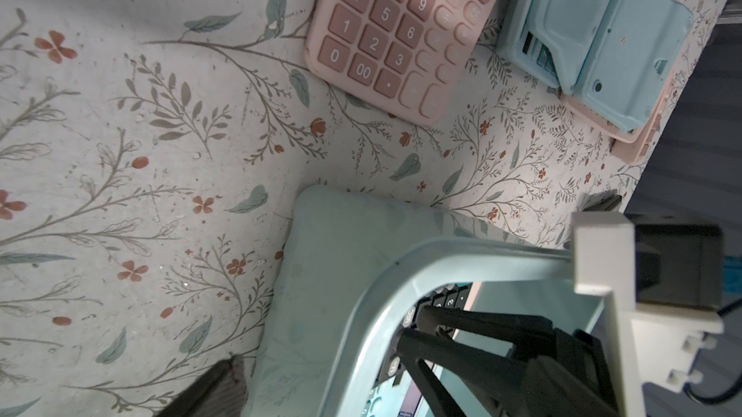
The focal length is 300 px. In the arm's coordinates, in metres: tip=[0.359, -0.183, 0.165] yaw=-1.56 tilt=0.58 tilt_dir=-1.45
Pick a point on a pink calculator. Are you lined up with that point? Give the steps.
Pink calculator: at (397, 20)
Going straight down, the gripper lands at: (376, 368)
Gap right in the picture: about 0.093 m
Gap up in the picture: about 0.109 m
Picture right, in the arm's axes = (cos(yaw), sin(yaw)) = (cos(-1.56), sin(-1.56)) = (0.011, -1.000)
Picture up, in the arm's axes = (-sin(yaw), cos(yaw)) = (1.000, 0.011)
Move = gap right * picture right + gap up * picture up = 0.093 * (0.011, -1.000) + 0.109 * (1.000, 0.011) = (0.110, -0.092) m
Goal = tip + move = (0.359, -0.183) + (0.110, -0.092) = (0.469, -0.275) m
Distance to move = sqrt(0.110^2 + (-0.092)^2) = 0.143 m
Lined up (within 0.02 m)? 0.143 >= 0.02, so no
